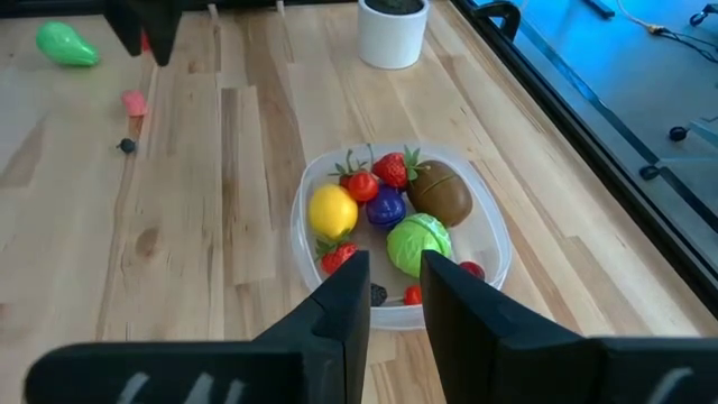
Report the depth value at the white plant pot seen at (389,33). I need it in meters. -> 0.483 meters
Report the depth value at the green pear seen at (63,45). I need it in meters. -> 0.436 meters
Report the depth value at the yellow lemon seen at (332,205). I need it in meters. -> 0.310 meters
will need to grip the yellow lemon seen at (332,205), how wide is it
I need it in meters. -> 0.042 meters
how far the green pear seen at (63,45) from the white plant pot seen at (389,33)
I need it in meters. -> 0.402 meters
